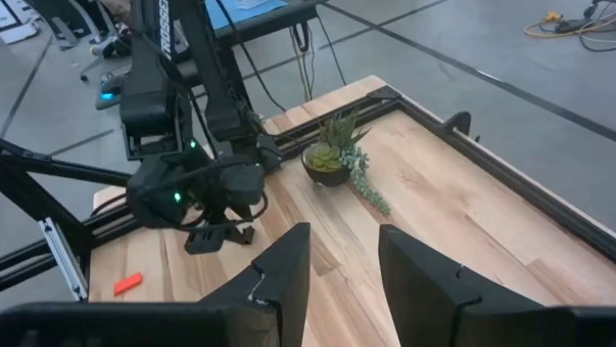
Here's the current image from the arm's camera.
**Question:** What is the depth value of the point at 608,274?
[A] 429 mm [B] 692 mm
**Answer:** [A]

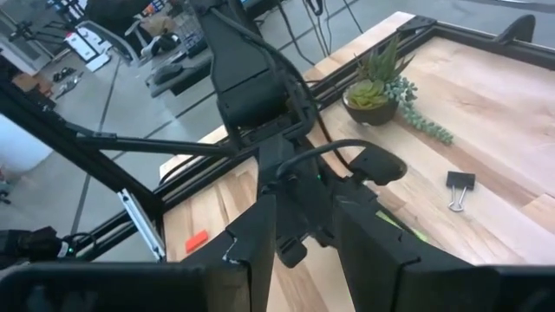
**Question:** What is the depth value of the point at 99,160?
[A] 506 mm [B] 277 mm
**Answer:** [A]

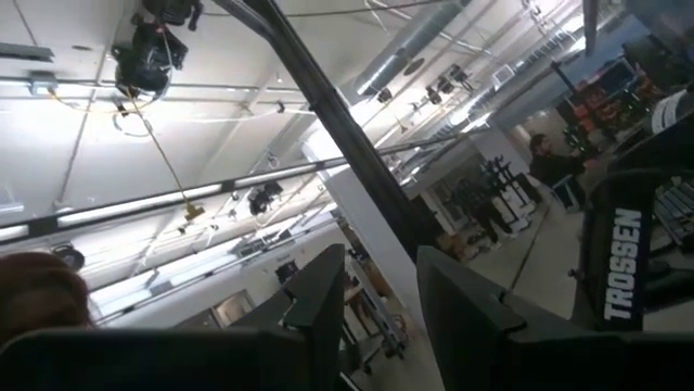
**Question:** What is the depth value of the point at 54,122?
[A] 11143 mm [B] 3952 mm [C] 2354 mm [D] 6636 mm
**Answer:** [C]

